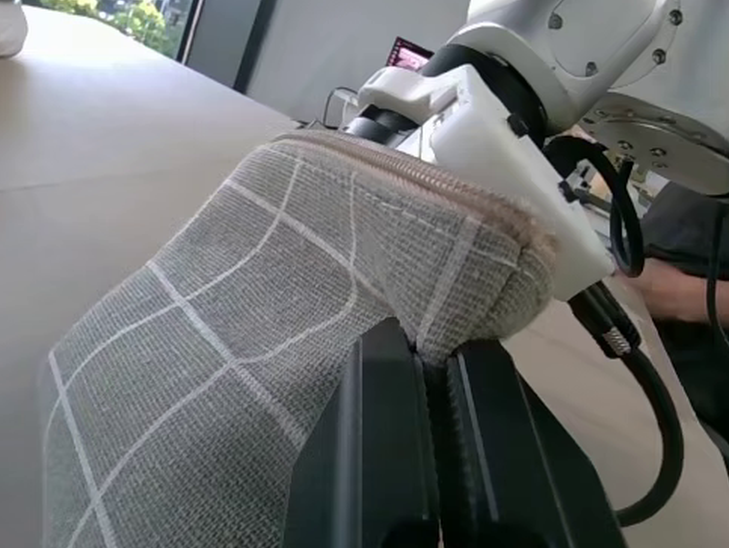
(1) Please compute the straight-line distance between point (126, 305) and the grey plaid fabric pouch at (272, 367).
Solution: Around 6.3 cm, point to point.
(2) In this picture, how far from the camera is point (432, 213)?
Solution: About 9.5 cm from the camera.
(3) depth of the grey plaid fabric pouch at (272, 367)
Solution: Somewhere near 10.9 cm.
(4) How far away from the viewer does point (482, 237) sit?
Solution: 8.5 cm, roughly.
(5) Distance from point (482, 237) to point (432, 213)?
Solution: About 1.2 cm, straight-line.
